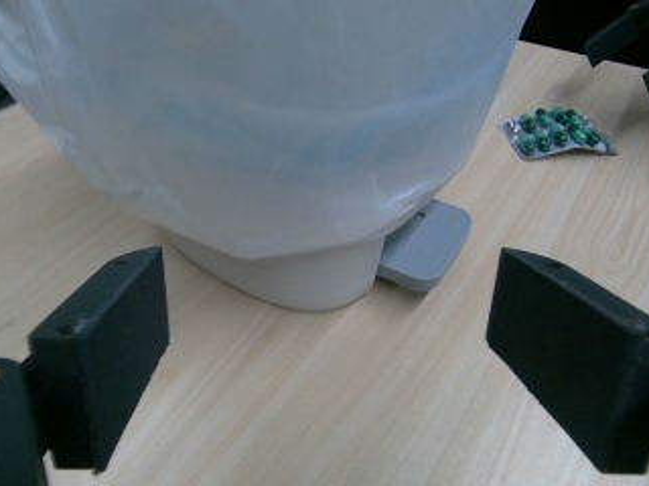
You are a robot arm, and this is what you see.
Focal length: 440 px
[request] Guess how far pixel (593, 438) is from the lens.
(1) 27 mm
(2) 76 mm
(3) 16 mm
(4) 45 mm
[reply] 2
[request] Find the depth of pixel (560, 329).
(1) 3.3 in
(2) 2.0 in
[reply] 1
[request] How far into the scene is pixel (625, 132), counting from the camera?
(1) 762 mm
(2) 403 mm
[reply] 2
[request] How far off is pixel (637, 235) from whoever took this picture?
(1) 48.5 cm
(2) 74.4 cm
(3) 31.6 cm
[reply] 3
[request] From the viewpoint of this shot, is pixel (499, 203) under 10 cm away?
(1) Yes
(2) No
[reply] 2
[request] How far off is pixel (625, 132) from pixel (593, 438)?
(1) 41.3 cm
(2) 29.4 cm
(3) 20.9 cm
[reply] 1
